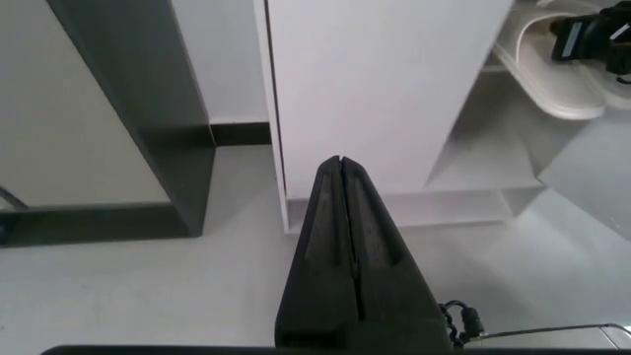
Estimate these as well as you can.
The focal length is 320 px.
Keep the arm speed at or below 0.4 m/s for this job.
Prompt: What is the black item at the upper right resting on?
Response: A white tray

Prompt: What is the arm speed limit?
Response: 0.4 m/s

Prompt: Camera distance of the floor at (148, 286)? Report lengths in cm. Roughly is fine.
Response: 65

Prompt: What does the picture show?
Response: A dark, pointed gripper is held over a pale floor in front of white and grey furniture, with white trays holding something dark at the upper right.

Prompt: Between point (588, 266) and point (577, 110), which is further from where the shot was taken?
Response: point (588, 266)

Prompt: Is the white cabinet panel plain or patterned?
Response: Plain

